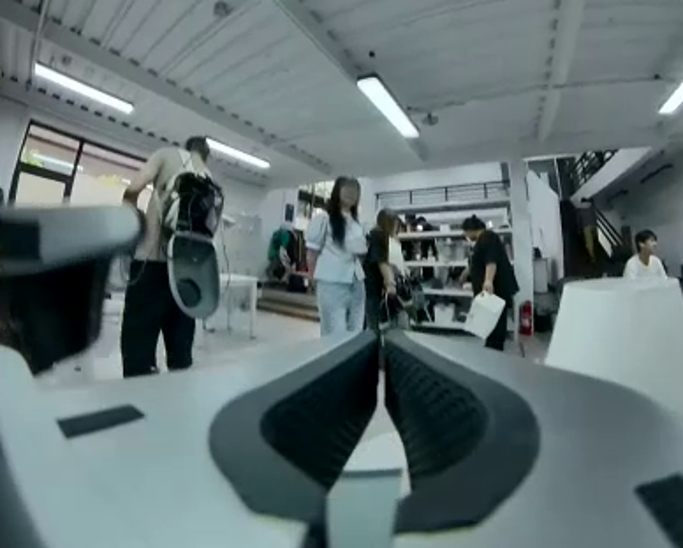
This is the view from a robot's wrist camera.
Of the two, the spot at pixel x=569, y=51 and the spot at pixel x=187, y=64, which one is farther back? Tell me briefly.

The spot at pixel x=187, y=64 is farther.

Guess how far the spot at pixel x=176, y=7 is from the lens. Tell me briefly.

1.36 metres from the camera.

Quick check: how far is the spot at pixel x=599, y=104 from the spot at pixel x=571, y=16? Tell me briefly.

Roughly 1.97 metres.

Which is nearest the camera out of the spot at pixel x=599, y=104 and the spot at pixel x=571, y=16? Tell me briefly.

It's the spot at pixel x=571, y=16.

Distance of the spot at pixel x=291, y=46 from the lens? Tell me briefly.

Looks like 1.89 metres.

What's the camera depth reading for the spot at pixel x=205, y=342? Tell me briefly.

3.33 metres, roughly.

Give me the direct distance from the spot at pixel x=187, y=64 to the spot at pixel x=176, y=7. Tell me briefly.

0.81 metres or so.

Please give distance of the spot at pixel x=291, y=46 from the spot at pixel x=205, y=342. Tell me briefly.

About 3.52 metres.

